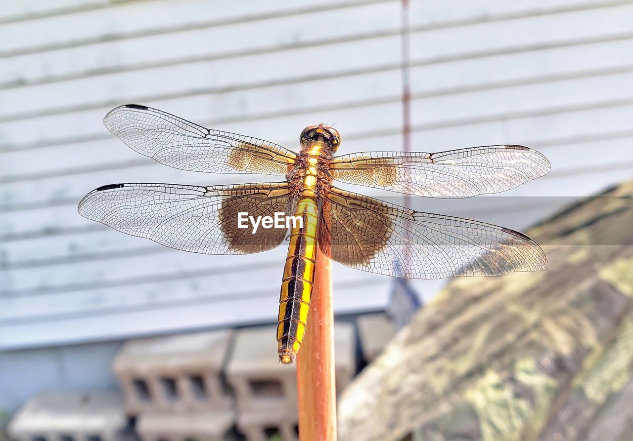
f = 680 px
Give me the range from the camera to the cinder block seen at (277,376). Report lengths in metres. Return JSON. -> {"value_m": 1.98}
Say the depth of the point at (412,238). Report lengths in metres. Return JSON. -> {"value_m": 0.71}
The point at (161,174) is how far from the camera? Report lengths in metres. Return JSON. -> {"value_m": 2.02}
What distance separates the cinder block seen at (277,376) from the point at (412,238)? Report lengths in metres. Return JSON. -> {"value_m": 1.36}
